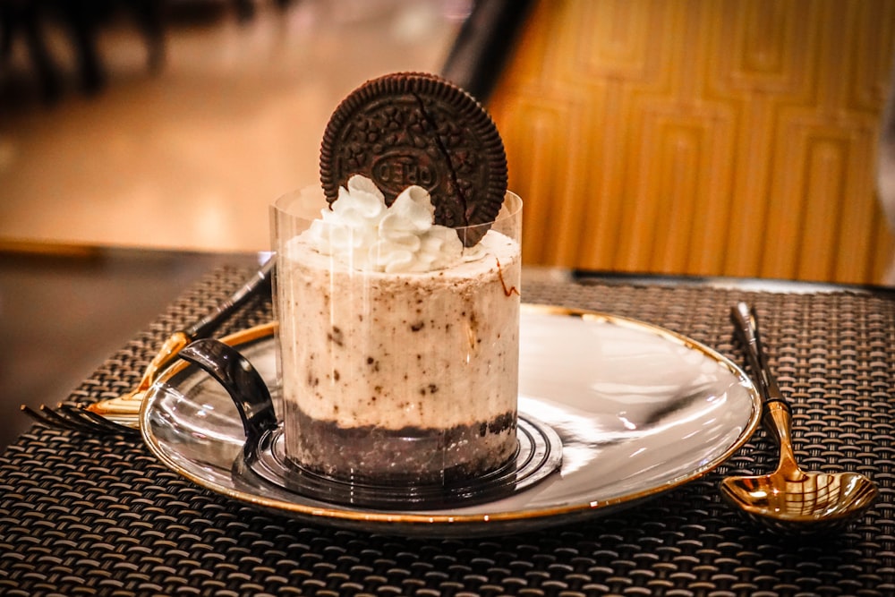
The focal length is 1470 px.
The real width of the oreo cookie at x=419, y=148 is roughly 2 in.
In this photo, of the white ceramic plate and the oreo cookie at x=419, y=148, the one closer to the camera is the oreo cookie.
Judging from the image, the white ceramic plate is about 6 in long.
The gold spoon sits 14 in from the camera.
